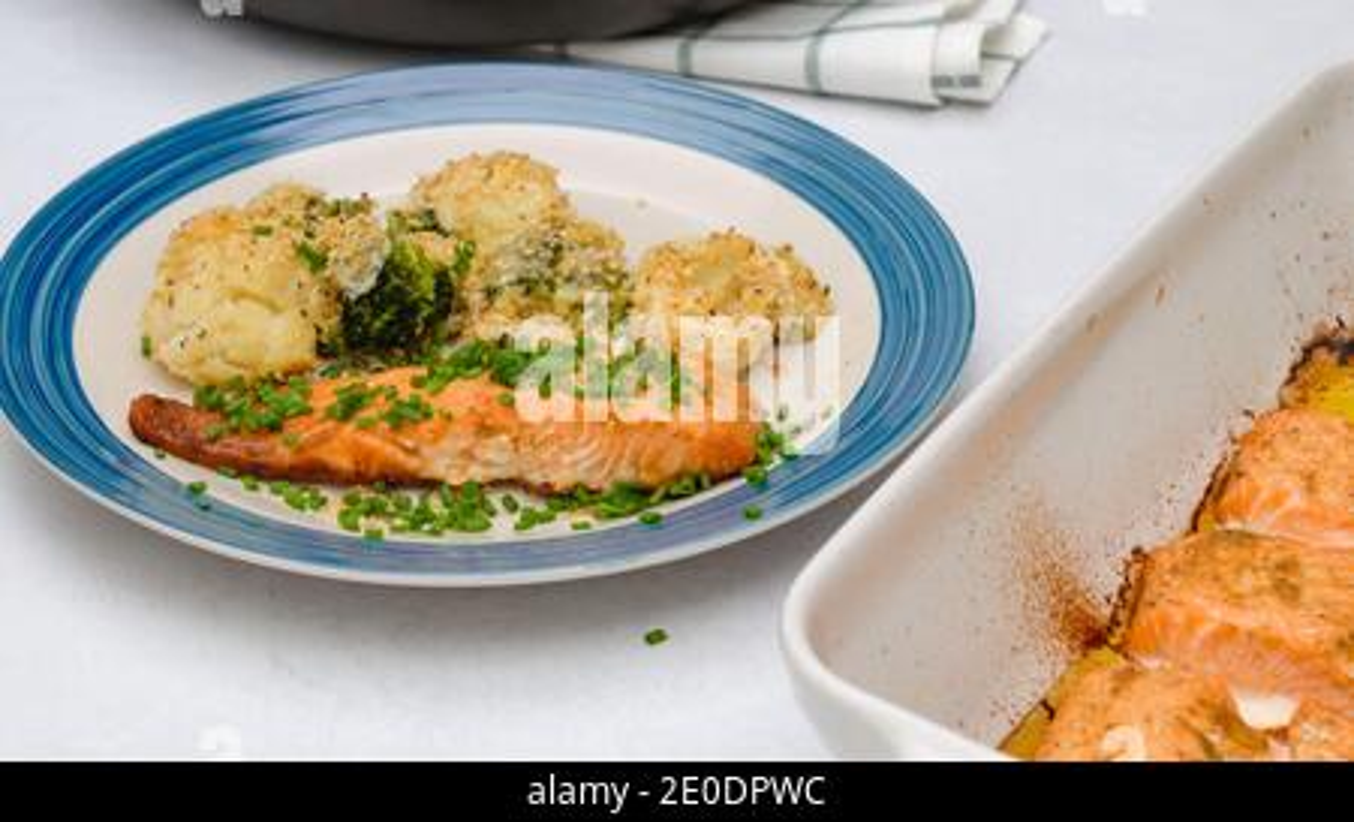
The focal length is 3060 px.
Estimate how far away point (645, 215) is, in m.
0.929
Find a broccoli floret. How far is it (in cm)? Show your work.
Location: (401, 302)
Edges: (350, 353), (458, 245)
Apparent span = √((458 - 350)² + (353 - 245)²) = 153 px
True span ≈ 4.3 cm
Depth = focal length × true span / apparent span = 3060 × 4.3 / 153 = 86.0 cm
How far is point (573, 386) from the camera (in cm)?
80.2
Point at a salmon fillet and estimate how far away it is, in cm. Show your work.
Location: (449, 441)
Edges: (136, 435), (750, 447)
Apparent span = √((750 - 136)² + (447 - 435)²) = 614 px
True span ≈ 15.8 cm
Depth = focal length × true span / apparent span = 3060 × 15.8 / 614 = 78.7 cm
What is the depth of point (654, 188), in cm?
93.8
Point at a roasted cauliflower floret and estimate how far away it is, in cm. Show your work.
Location: (260, 284)
Edges: (148, 353), (371, 215)
Apparent span = √((371 - 148)² + (353 - 215)²) = 262 px
True span ≈ 7.3 cm
Depth = focal length × true span / apparent span = 3060 × 7.3 / 262 = 85.3 cm
